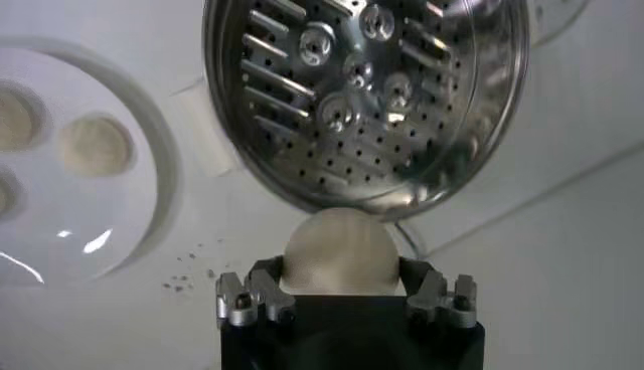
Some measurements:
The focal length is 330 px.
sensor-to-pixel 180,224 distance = 50.7 cm
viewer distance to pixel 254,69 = 33.7 cm
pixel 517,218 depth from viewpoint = 61.4 cm
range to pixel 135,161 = 45.5 cm
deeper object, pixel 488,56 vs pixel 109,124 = Pixel 109,124
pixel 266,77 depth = 34.0 cm
